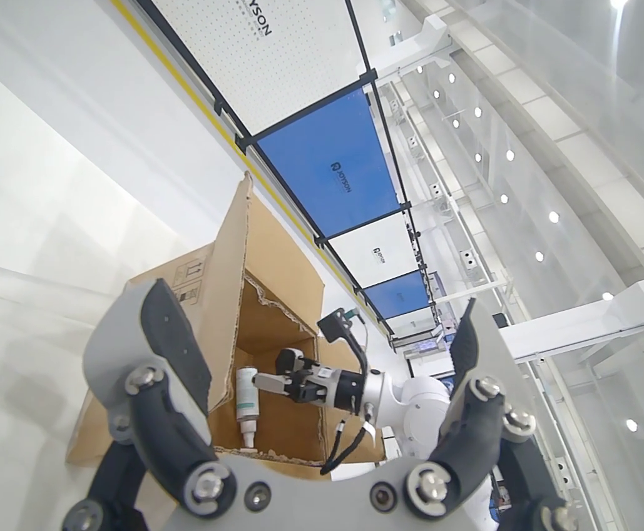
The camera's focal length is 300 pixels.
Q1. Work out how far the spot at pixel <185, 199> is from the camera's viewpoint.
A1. 152.2 cm

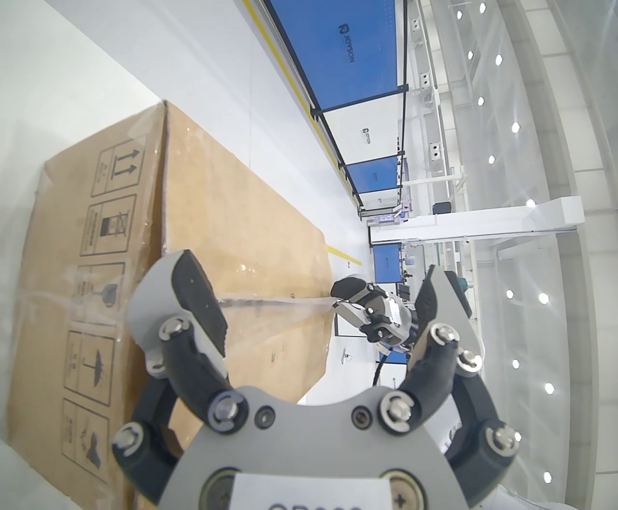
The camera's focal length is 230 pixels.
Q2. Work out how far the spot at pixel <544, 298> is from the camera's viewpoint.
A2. 425.2 cm

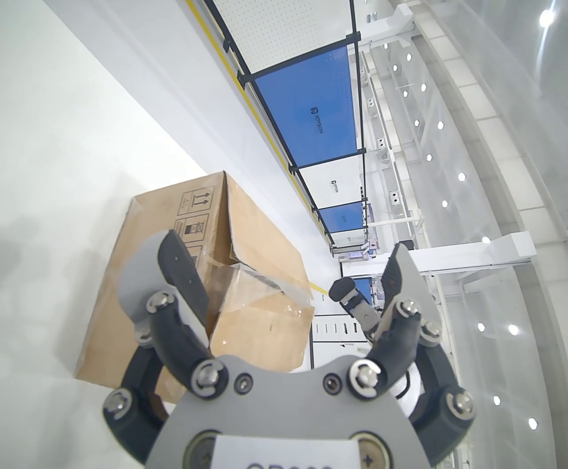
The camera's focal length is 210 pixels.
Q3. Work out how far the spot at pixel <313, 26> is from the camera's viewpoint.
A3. 157.3 cm

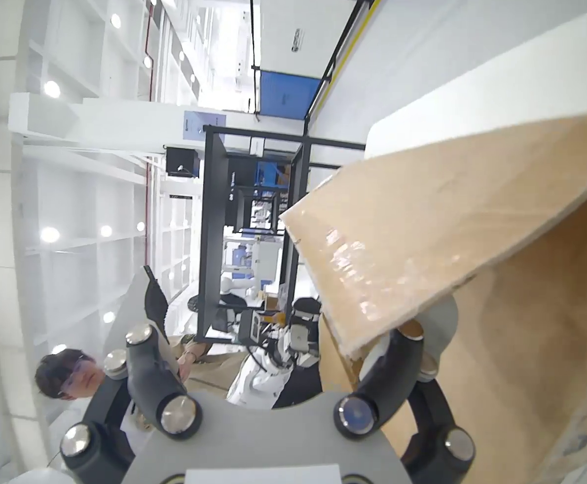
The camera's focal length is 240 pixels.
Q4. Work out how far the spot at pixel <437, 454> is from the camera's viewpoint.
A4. 6.0 cm

